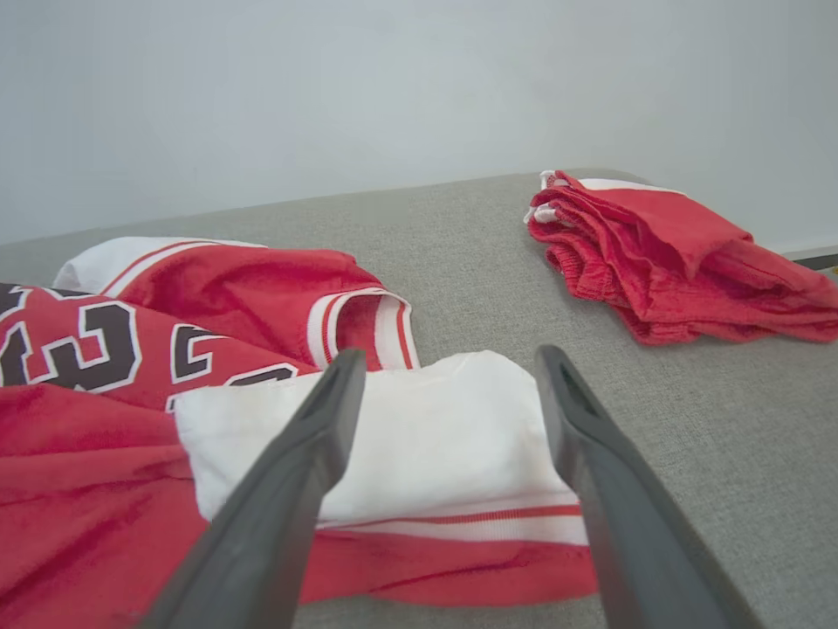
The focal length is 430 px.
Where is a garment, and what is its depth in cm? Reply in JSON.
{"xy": [651, 256], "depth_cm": 23.6}
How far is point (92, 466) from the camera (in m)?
0.164
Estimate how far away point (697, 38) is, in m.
0.544
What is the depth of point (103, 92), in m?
0.453
